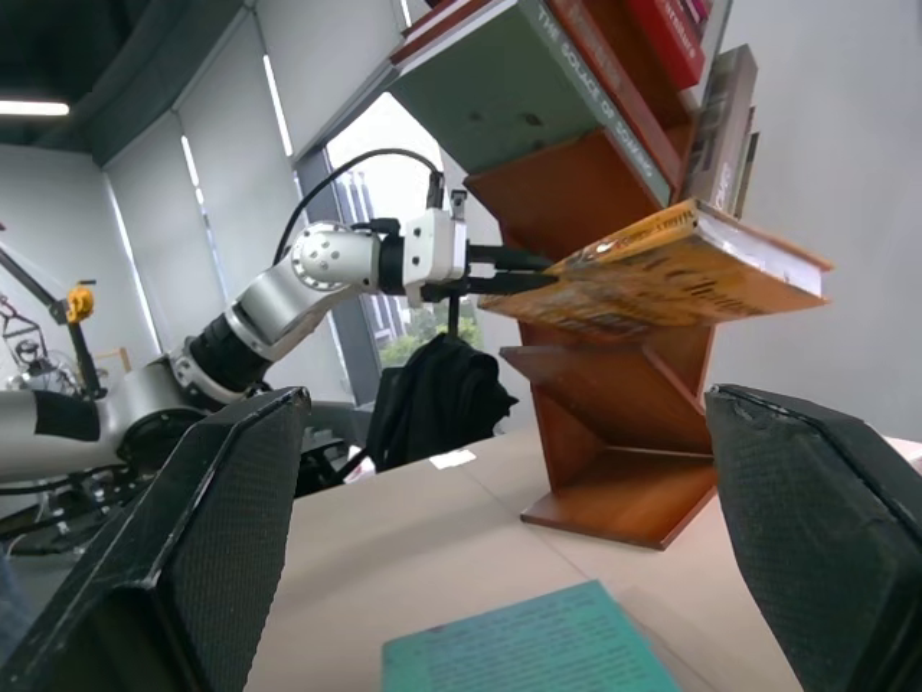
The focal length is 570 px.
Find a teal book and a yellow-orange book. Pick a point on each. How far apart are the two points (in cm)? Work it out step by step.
Teal book: at (568, 640), depth ≈ 35.8 cm
Yellow-orange book: at (686, 267), depth ≈ 32.8 cm
Offset across the image ≈ 24.1 cm
Depth offset = 35.8 - 32.8 = 3.0 cm
Total distance = √(offset across the image² + depth offset²) = √(24.1² + 3.0²) = 24.3 cm
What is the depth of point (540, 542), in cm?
53.3
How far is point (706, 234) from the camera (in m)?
0.288
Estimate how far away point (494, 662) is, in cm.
35.4
